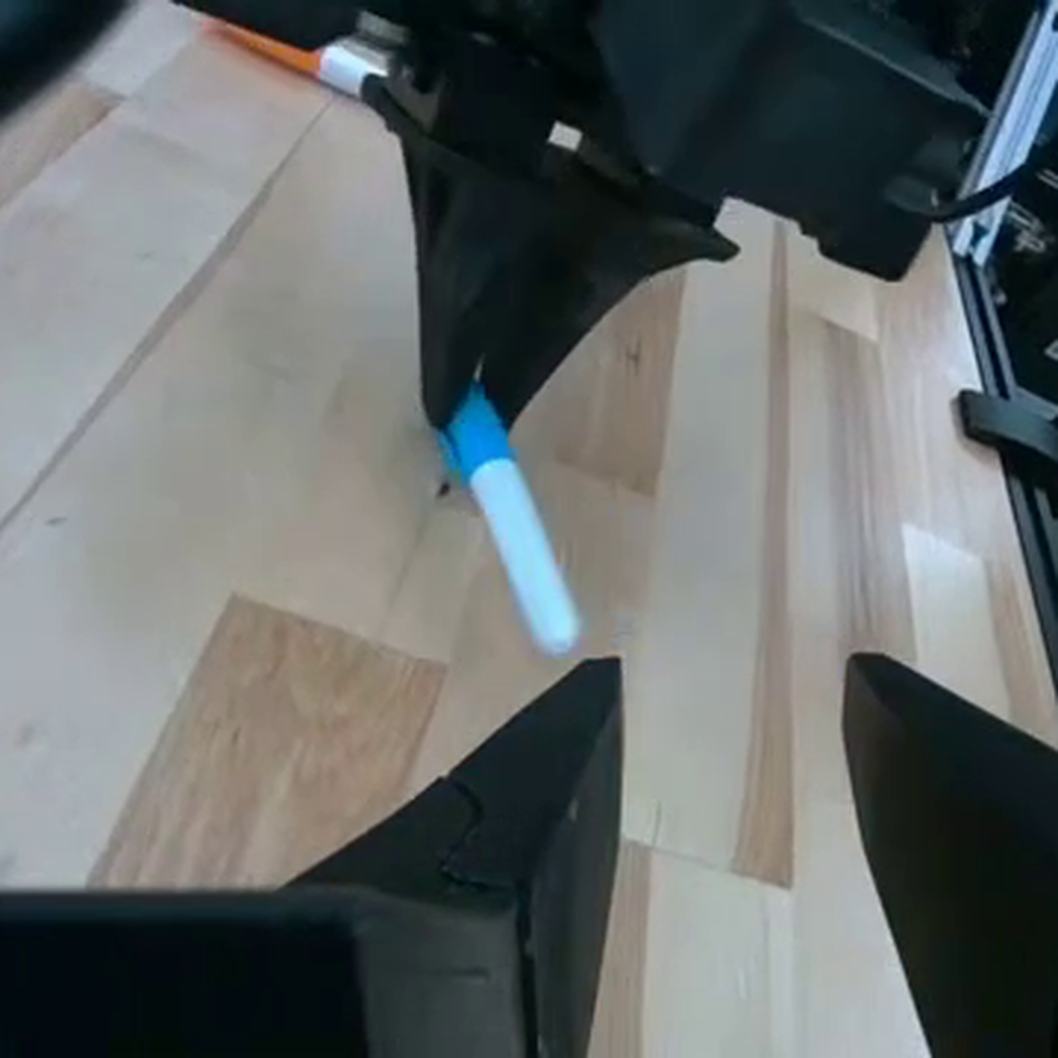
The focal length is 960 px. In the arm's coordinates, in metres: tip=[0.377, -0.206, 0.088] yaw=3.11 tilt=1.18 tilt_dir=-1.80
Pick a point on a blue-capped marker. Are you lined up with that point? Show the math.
Blue-capped marker: at (477, 445)
Where the gripper would land, going straight down: (492, 978)
Gap right in the image ~ -0.025 m
Gap up in the image ~ 0.117 m
Image right, in the arm's axes = (cos(yaw), sin(yaw)) = (cos(3.11), sin(3.11)) = (-1.000, 0.032)
Image up, in the arm's axes = (-sin(yaw), cos(yaw)) = (-0.032, -1.000)
Move = gap right * image right + gap up * image up = -0.025 * (-1.000, 0.032) + 0.117 * (-0.032, -1.000) = (0.021, -0.118) m
New position = tip + move = (0.377, -0.206) + (0.021, -0.118) = (0.398, -0.324) m
Distance to move = sqrt(0.021**2 + (-0.118)**2) = 0.120 m
Lined up (within 0.02 m)? 0.120 >= 0.02, so no
